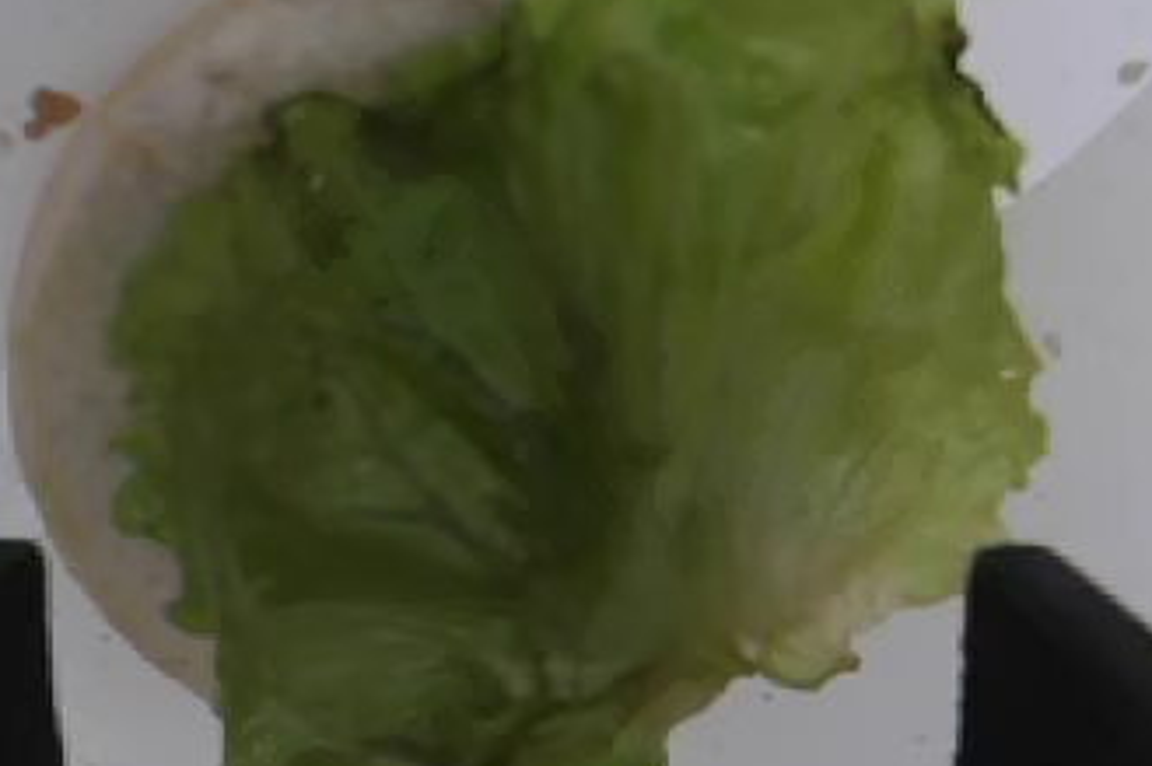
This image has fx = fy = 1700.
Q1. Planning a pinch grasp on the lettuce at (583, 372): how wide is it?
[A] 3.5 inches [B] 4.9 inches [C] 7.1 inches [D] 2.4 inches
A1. [A]

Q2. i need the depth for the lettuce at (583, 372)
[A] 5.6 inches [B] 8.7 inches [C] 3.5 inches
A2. [A]

